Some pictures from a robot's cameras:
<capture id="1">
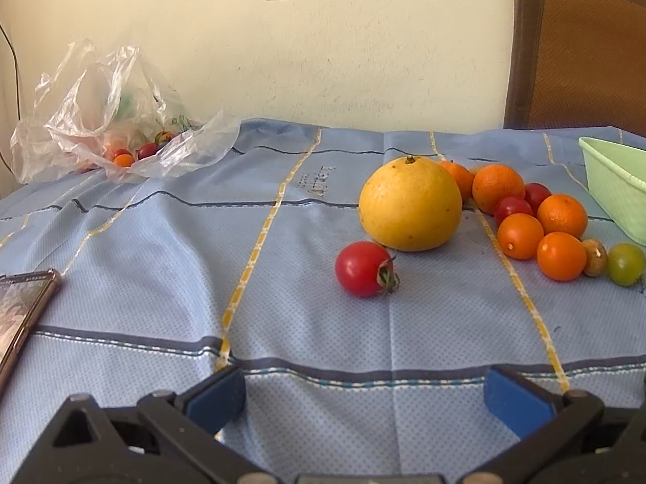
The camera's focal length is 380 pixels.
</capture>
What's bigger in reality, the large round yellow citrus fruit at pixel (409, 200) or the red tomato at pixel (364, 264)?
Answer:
the large round yellow citrus fruit
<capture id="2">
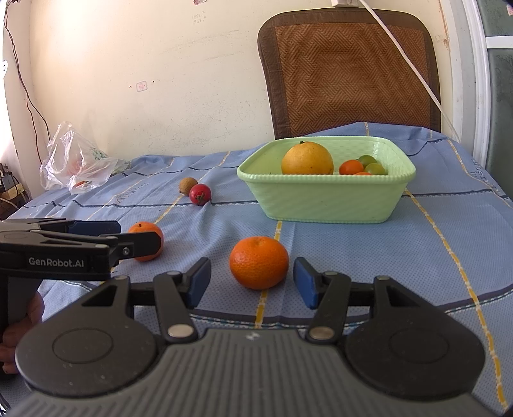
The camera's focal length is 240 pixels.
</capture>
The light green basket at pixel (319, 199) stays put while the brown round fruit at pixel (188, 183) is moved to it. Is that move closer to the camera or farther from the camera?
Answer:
closer
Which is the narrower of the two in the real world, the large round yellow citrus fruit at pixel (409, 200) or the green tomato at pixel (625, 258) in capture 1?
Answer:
the green tomato
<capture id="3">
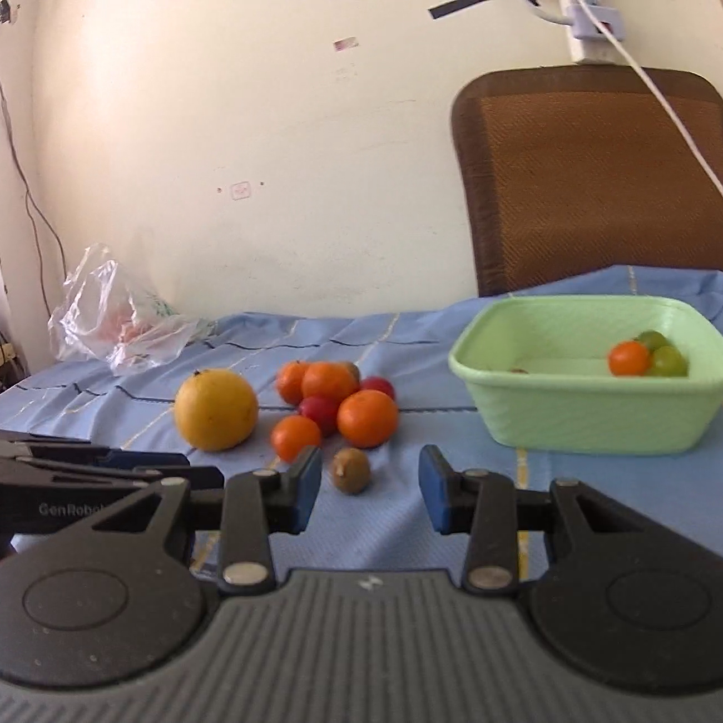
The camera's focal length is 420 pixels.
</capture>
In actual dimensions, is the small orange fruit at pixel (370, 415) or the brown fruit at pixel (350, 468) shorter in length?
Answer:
the brown fruit
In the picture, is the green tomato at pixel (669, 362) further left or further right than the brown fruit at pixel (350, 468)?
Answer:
right
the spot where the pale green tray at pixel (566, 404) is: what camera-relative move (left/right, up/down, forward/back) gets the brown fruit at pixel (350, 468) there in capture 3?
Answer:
right by 11.1 cm, up by 3.3 cm, back by 1.7 cm
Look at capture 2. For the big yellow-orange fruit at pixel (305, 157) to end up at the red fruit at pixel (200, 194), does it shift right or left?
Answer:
left
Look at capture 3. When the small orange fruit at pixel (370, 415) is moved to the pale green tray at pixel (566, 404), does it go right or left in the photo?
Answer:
right
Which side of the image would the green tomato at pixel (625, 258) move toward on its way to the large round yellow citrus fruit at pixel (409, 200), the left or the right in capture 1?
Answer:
left
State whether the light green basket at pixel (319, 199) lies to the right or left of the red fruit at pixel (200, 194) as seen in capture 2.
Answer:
right
